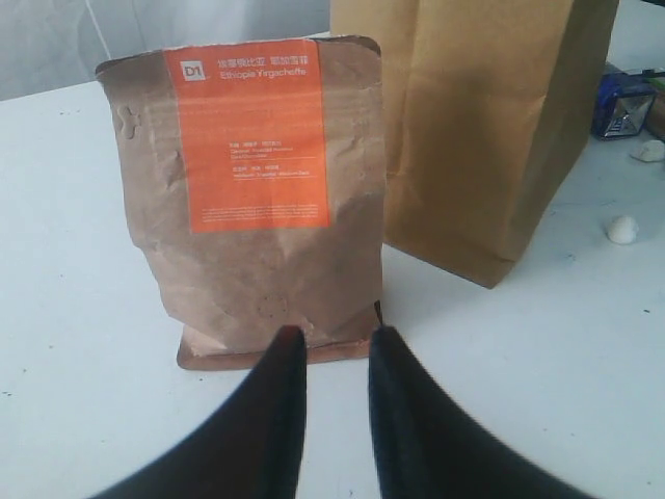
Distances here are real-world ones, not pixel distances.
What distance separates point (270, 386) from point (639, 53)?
0.694 metres

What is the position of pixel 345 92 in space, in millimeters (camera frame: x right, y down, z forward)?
(6, -59, 227)

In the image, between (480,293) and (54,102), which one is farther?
(54,102)

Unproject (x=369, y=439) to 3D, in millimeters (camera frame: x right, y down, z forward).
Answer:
(20, 109, 264)

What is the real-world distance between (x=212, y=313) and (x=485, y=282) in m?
0.173

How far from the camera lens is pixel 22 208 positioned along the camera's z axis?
0.443m

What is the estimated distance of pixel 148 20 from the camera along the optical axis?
2.321 feet

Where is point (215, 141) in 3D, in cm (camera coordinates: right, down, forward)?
(-5.4, -3.9, 23.7)

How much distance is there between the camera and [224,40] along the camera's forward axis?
75.9 centimetres

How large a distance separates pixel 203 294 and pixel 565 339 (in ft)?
0.696

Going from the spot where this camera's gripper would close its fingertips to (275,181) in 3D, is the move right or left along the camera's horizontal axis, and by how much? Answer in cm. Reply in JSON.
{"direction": "left", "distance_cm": 2.8}

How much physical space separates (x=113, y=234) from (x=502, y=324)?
0.976ft

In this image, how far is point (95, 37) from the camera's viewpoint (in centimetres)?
69.4

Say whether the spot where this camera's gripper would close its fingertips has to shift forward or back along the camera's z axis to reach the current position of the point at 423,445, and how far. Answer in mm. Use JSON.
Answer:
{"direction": "back", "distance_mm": 48}

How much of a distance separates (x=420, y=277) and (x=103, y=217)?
0.264 m

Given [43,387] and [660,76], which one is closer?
[43,387]

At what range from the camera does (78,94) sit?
631mm

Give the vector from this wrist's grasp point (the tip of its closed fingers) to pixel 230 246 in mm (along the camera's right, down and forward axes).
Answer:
(-51, -22, 130)

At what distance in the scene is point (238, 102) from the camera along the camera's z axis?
0.232 metres

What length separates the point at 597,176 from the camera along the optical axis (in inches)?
17.30

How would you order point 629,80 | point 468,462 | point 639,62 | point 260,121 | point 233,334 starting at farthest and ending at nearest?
point 639,62 > point 629,80 > point 233,334 > point 260,121 > point 468,462

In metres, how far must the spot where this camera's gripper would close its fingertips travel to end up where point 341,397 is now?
0.175

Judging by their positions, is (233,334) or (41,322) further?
(41,322)

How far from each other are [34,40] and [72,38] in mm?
44

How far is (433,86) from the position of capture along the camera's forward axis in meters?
0.271

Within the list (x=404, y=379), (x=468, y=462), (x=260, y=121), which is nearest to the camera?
(x=468, y=462)

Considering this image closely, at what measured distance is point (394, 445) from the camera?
8.1 centimetres
